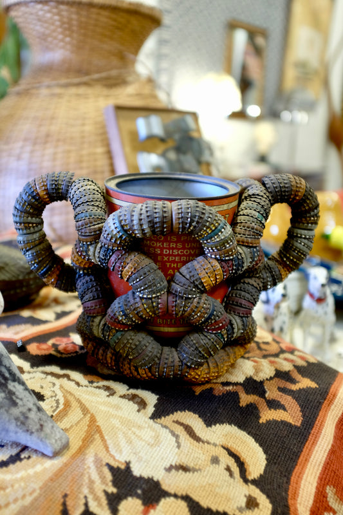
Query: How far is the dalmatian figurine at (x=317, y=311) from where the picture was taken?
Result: About 82.5 centimeters
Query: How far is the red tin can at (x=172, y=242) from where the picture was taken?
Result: About 52.3 centimeters
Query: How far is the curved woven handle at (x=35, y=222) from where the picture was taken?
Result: About 55.4 centimeters
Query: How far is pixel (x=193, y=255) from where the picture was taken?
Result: About 53.1 centimeters
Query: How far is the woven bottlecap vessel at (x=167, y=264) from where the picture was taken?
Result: About 53.0 centimeters
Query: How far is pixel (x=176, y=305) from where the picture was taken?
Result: About 52.2 centimeters
